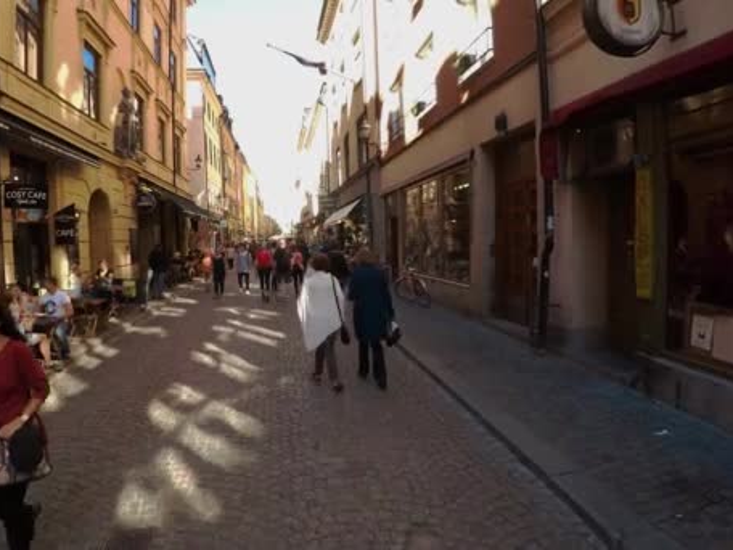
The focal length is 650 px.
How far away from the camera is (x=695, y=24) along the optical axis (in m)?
6.01

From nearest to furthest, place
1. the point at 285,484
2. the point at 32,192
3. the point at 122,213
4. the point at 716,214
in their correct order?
the point at 285,484
the point at 716,214
the point at 32,192
the point at 122,213

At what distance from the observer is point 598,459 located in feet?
16.3

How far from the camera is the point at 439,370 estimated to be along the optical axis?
8.30 m

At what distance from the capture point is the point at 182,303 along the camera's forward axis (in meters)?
18.4

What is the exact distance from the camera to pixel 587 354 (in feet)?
28.9

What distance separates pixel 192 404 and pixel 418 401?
2.45 m

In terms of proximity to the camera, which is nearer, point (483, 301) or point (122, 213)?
point (483, 301)

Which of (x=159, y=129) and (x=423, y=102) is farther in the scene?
(x=159, y=129)

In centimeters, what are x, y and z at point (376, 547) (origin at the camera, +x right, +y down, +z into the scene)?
(6, 154, 368)

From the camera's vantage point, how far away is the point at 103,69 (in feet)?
56.1

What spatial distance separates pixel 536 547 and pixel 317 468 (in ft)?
5.88

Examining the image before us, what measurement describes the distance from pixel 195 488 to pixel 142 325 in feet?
32.0

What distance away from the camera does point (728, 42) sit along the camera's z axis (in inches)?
196

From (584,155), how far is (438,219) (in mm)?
7507

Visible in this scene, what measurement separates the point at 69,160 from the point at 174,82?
578 inches

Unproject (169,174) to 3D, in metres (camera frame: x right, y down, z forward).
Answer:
(-8.02, -4.09, 26.02)

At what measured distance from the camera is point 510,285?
1195 centimetres

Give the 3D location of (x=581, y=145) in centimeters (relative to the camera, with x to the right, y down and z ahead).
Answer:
(281, -170, 872)

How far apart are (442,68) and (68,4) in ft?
28.3

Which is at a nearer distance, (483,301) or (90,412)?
(90,412)

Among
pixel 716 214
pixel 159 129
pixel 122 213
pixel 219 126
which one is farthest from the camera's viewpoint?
pixel 219 126

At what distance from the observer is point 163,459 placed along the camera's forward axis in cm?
519
